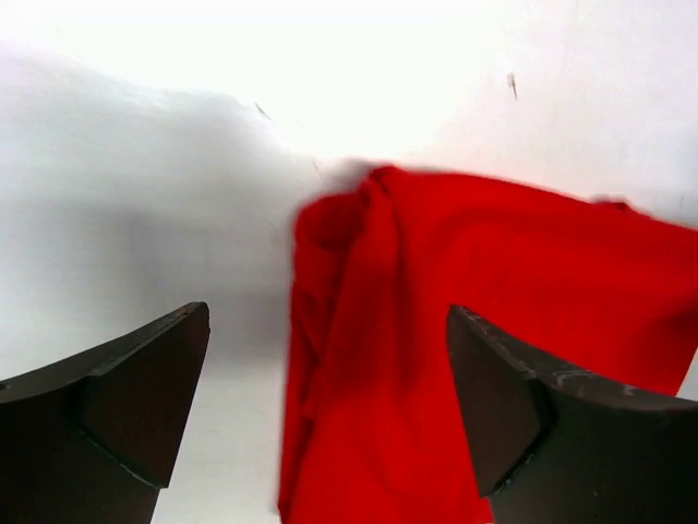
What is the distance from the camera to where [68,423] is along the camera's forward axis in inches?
2.99

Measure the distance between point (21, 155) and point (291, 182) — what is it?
0.111m

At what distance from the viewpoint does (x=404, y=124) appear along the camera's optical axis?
20.8 centimetres

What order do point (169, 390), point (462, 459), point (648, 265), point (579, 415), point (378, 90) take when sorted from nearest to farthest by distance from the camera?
1. point (579, 415)
2. point (169, 390)
3. point (378, 90)
4. point (648, 265)
5. point (462, 459)

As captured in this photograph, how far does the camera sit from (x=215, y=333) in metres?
0.221

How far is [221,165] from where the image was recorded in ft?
0.633

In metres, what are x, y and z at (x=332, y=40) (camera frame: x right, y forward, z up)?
(-0.004, 0.187, 0.099)

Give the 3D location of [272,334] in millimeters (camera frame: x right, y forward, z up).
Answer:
(-37, 230, -37)

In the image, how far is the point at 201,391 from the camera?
23.1 centimetres

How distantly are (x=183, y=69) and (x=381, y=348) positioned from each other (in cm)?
15.2

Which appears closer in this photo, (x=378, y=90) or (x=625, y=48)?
(x=378, y=90)

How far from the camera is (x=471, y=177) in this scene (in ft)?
0.656

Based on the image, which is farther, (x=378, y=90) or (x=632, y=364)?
(x=632, y=364)

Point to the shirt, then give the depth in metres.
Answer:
[420, 306], 0.201 metres

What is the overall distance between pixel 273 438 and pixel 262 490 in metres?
0.041

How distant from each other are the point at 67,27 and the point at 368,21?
120 millimetres

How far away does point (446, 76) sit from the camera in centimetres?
20.5

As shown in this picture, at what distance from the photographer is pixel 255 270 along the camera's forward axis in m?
0.215
